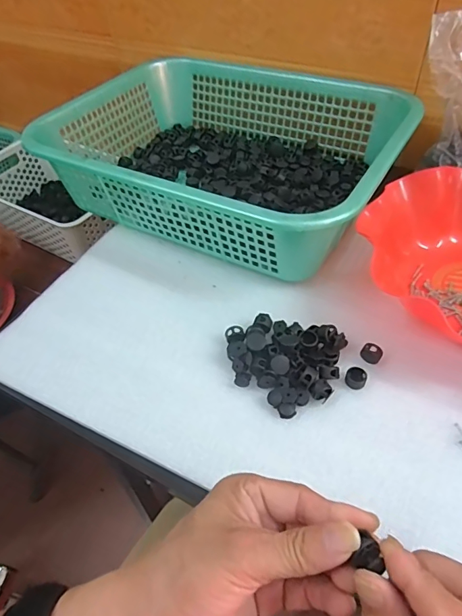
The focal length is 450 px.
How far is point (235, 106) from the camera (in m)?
0.48
